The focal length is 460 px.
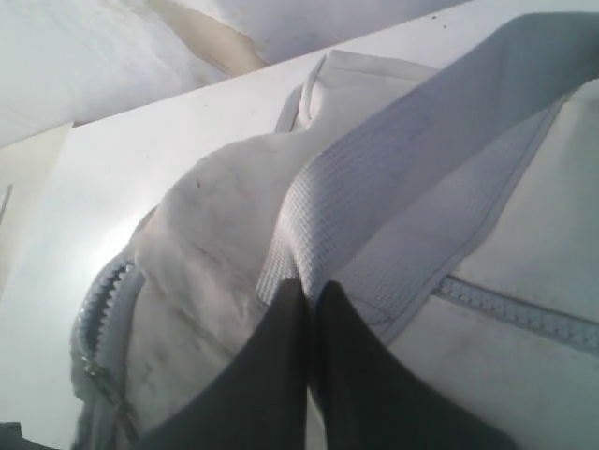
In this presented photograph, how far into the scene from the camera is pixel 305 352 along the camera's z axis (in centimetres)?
10.1

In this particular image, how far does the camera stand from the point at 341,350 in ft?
0.275

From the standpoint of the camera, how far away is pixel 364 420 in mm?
62

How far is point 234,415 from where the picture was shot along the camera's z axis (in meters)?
0.065

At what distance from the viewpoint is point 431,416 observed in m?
0.062

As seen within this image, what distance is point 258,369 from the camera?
7.8 centimetres

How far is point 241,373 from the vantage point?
78mm

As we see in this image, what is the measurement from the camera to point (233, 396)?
71 mm

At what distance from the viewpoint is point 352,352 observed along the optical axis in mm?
83

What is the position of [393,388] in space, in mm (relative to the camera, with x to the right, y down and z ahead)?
(15, 28, 71)
